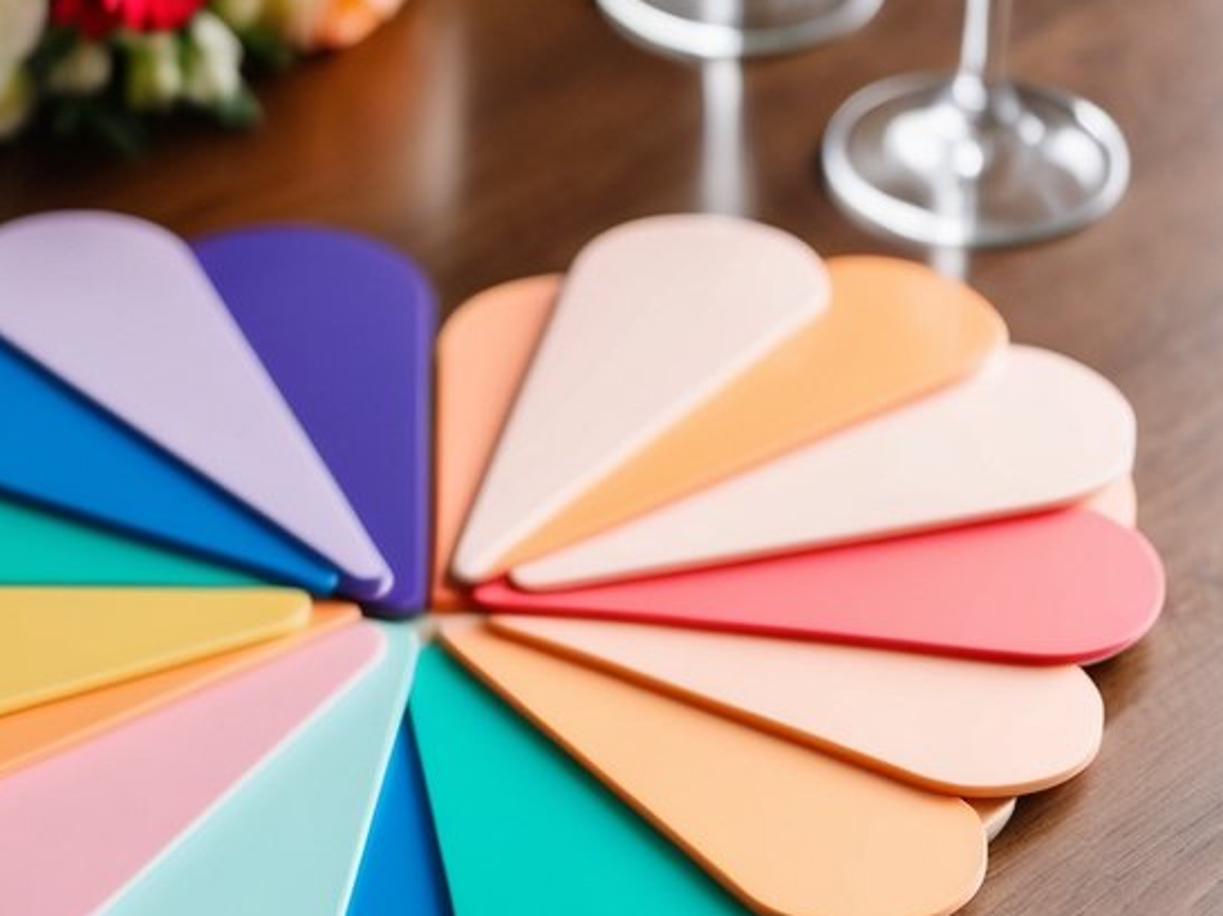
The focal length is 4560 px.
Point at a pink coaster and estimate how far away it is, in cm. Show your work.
Position in the image: (915, 590)
Endpoints: (478, 601), (1165, 583)
Apparent size = √((1165 − 478)² + (601 − 583)²) = 687 px
Actual size ≈ 12.4 cm
Depth = focal length × actual size / apparent size = 4560 × 12.4 / 687 = 82.3 cm
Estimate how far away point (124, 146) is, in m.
0.96
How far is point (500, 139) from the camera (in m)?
0.96
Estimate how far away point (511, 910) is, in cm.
75.4
